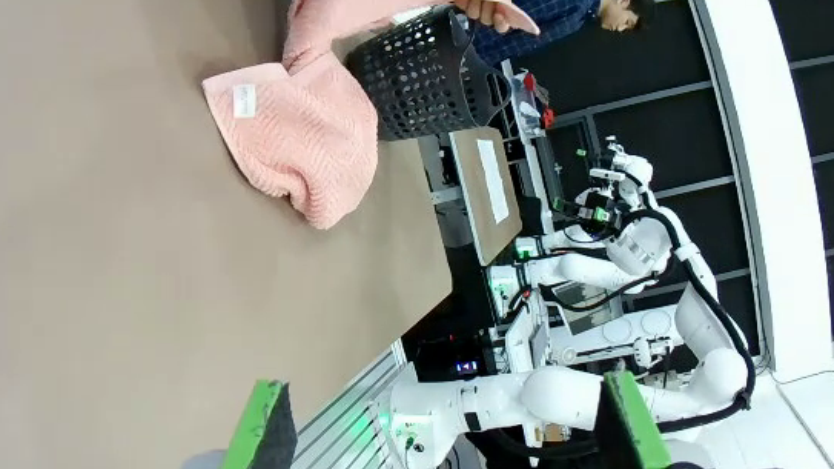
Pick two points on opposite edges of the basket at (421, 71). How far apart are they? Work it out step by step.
Physical size ≈ 20.8 cm
Edge pixels: (405, 24), (453, 130)
Size in the image = √((453 − 405)² + (130 − 24)²) = 116 px
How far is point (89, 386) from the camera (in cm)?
34.7
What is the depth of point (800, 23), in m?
3.824
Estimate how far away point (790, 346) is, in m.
4.199
